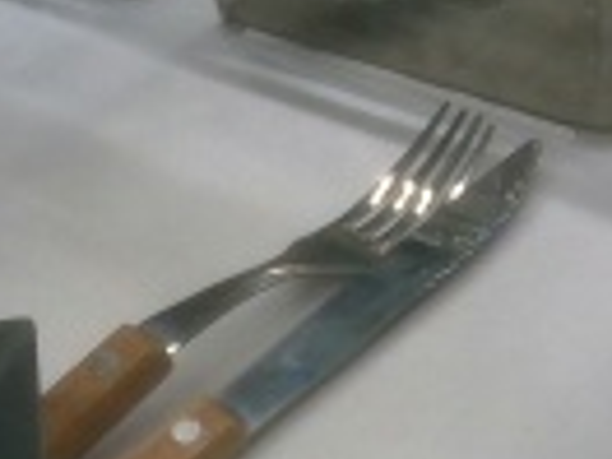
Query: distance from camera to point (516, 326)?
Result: About 216 millimetres
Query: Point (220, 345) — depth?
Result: About 225 millimetres
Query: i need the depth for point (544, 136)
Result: About 266 millimetres
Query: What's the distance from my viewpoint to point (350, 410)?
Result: About 205 millimetres
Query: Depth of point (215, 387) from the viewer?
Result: About 215 millimetres
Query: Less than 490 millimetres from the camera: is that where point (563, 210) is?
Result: Yes
